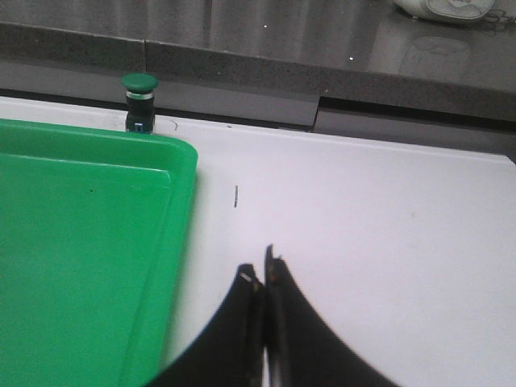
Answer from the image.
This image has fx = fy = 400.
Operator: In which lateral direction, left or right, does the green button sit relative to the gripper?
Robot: Left!
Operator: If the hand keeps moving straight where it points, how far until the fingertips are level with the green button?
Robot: I'd say 327 mm.
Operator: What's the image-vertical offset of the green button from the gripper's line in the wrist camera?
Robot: 24 mm up.
